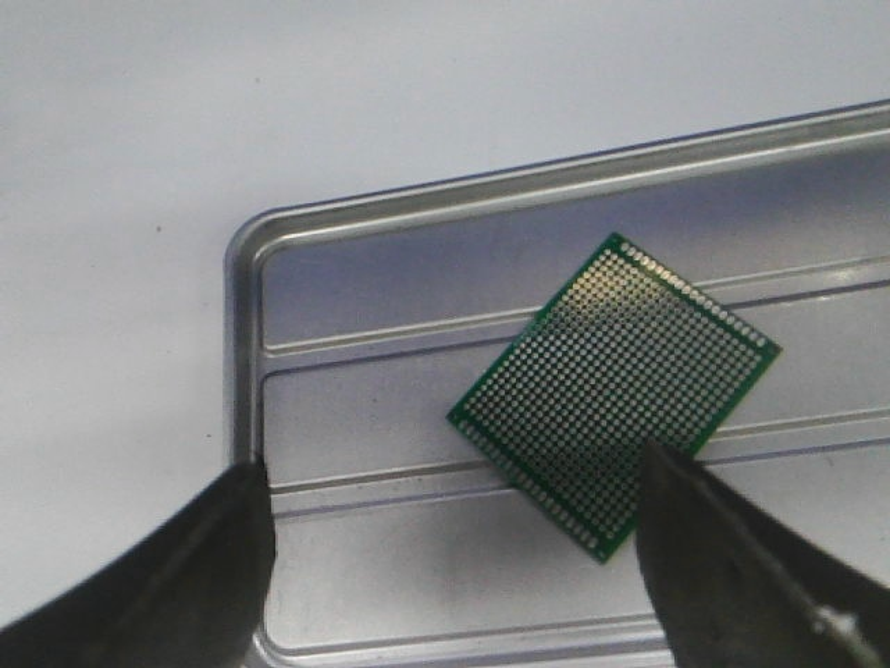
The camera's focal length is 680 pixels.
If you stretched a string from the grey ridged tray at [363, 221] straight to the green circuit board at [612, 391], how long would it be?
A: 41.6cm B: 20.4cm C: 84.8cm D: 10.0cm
D
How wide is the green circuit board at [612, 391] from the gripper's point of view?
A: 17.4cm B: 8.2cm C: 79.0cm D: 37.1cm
B
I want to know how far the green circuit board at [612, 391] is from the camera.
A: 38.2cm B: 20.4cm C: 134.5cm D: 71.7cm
B
